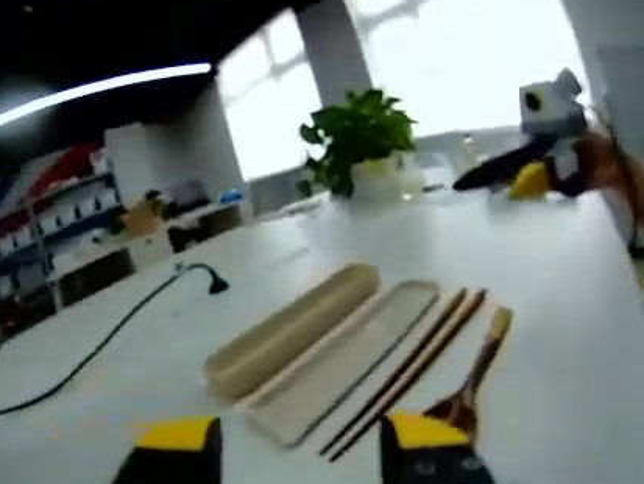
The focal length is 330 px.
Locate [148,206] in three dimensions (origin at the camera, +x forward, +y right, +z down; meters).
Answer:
(2.630, -1.540, -0.345)

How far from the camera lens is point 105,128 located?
158.74 inches

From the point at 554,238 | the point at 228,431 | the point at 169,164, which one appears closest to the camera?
the point at 228,431

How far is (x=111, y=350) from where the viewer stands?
39.9cm

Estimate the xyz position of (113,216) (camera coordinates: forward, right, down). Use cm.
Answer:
(406.9, -303.3, -44.5)

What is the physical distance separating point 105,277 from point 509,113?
4.001 metres

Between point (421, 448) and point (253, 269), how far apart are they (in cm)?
56.9

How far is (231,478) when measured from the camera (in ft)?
0.536

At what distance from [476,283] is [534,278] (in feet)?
0.231

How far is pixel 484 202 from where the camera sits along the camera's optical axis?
69.1 cm

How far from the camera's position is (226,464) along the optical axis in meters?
0.176

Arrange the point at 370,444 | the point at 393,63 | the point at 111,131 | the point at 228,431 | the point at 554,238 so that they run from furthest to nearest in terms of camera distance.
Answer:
the point at 111,131, the point at 393,63, the point at 554,238, the point at 228,431, the point at 370,444

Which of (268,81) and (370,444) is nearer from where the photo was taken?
(370,444)

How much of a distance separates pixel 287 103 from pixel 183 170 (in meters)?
2.486

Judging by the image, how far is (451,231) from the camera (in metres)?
0.541

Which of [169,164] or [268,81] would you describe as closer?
[268,81]

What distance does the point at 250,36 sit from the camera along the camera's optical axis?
3.309 meters

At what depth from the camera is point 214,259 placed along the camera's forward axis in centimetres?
80.1

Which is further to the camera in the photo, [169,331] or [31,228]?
[31,228]

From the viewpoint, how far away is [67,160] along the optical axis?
3.658m

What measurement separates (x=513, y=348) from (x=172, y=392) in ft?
1.026

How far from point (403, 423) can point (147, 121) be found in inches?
223.14

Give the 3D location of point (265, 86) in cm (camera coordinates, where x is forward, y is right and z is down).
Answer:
(347.2, -62.5, -182.3)
